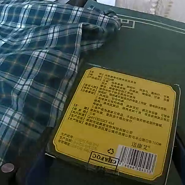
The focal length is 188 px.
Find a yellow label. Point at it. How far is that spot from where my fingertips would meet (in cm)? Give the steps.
Where the fingertips would meet: pixel (113, 128), depth ≈ 13.1 cm
Yellow label: pixel (113, 118), depth ≈ 9.9 cm
Forward = object depth − fingertip depth = 9.9 − 13.1 = -3.2 cm
Right of the fingertips ≈ 0.0 cm
Down from the fingertips ≈ -1.4 cm
Straight-line distance = √(forward² + right² + down²) = √((-3.2)² + 0.0² + (-1.4)²) = 3.5 cm
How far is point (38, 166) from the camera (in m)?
0.080
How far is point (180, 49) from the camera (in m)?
0.286
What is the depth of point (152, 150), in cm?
8.9
